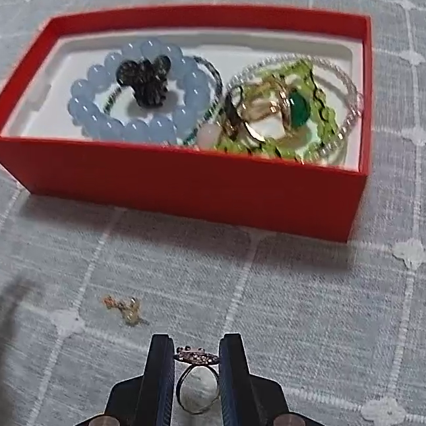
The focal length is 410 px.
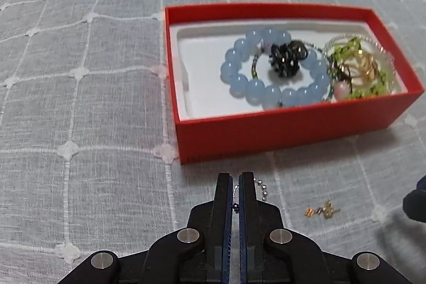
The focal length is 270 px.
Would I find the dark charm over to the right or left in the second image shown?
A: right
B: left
A
